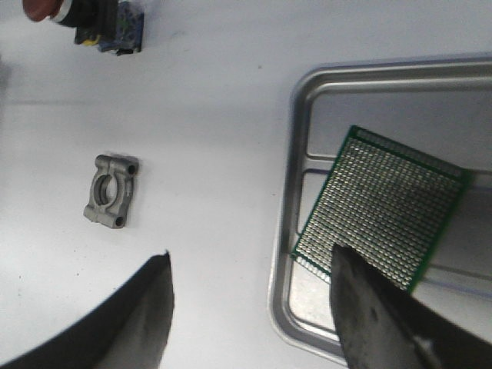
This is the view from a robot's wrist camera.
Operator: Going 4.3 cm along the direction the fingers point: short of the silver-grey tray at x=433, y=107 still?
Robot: yes
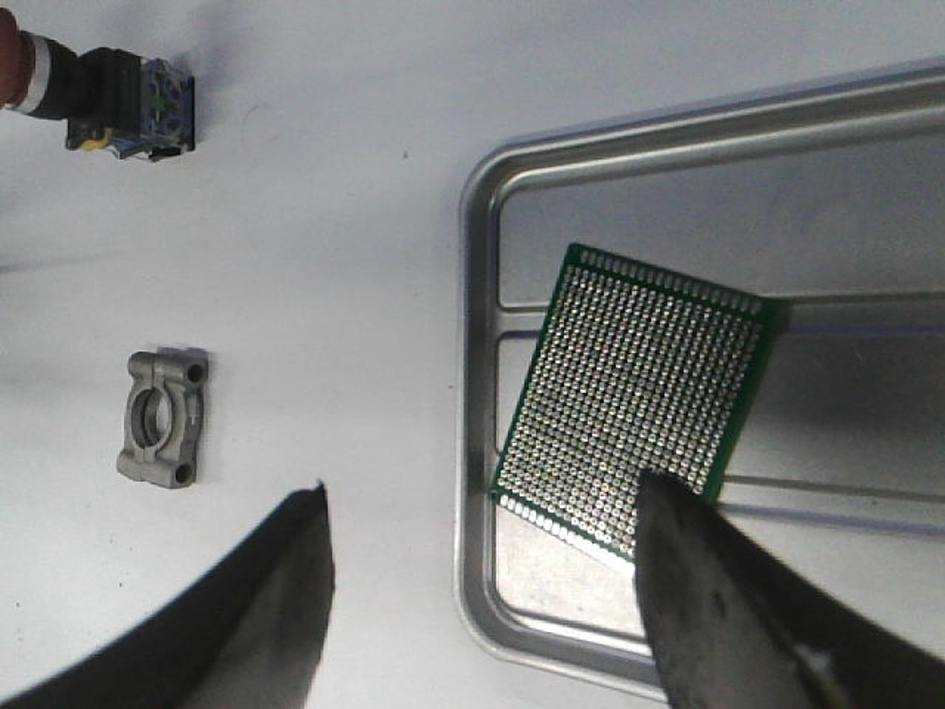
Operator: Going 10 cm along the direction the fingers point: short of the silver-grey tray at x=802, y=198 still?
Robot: no
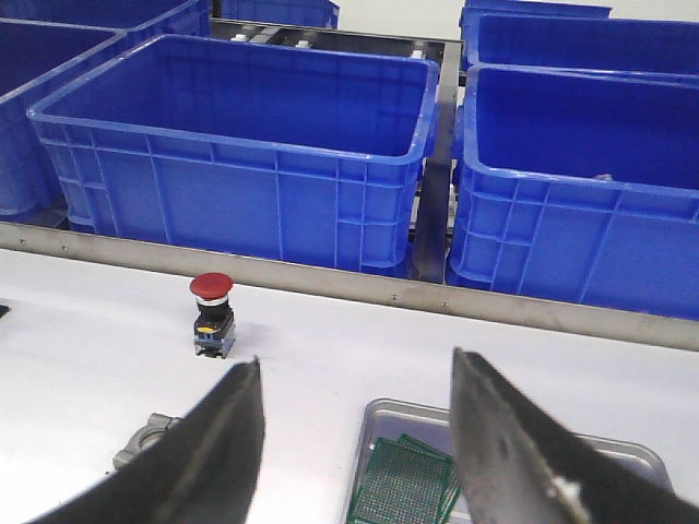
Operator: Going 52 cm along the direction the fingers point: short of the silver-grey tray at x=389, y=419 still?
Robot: no
